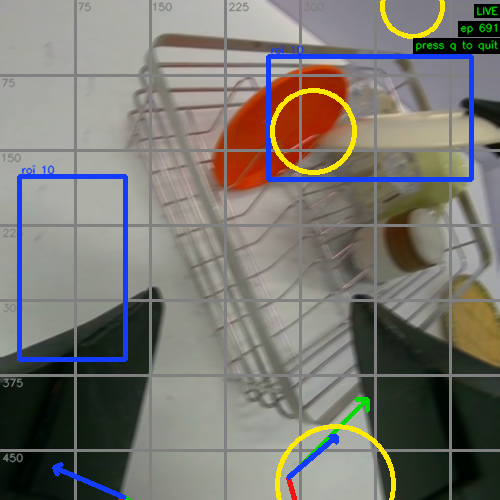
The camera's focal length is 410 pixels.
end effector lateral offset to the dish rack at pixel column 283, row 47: right by 0.5 inches
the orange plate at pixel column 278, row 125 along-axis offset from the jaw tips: 9.2 inches
